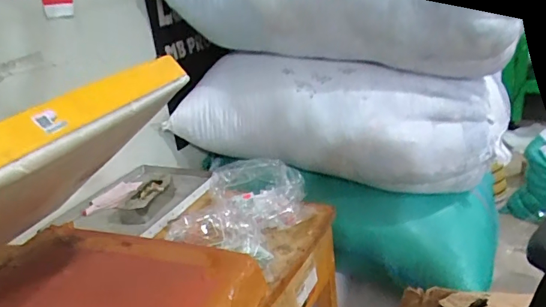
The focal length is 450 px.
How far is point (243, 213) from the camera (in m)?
0.864
